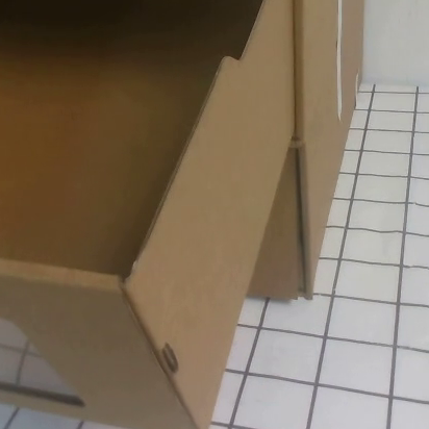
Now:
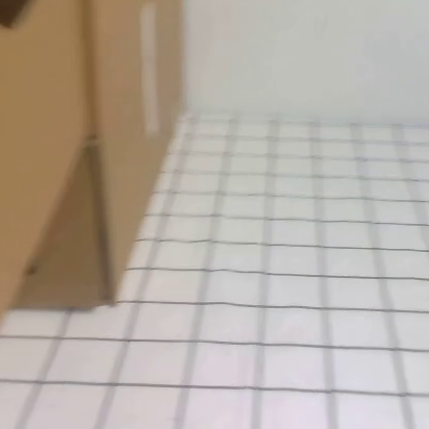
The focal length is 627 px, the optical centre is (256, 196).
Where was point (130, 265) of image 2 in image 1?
[322, 254]
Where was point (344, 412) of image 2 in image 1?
out of view
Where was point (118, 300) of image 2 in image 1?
[313, 292]
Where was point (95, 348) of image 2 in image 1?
[293, 342]
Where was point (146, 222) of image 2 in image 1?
[335, 206]
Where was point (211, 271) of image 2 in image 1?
[407, 267]
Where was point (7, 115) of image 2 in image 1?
[237, 145]
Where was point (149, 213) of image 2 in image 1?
[338, 197]
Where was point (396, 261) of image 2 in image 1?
out of view
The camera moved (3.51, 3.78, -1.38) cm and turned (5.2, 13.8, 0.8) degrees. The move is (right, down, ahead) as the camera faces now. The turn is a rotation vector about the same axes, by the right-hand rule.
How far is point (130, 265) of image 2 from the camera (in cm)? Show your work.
In image 1: (322, 254)
Lens distortion: small
Corrected for the turn = (322, 254) rotated by (-5.2, -13.8, -0.8) degrees = (171, 313)
Shift in y = 313 - 265 = 48 px
Pixels from centre = 313 - 196 = 117 px
Depth = (focal length × move down - pixels from centre × move ahead) / shift = (627 × 3.78 - 117 × (-1.38)) / 48 = (2370.06 - (-161.46)) / 48 = 2531.52 / 48 = 52.7 cm
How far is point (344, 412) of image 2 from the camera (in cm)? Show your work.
In image 1: out of view, so can't triangulate
Depth by eye ≈ 40.0 cm
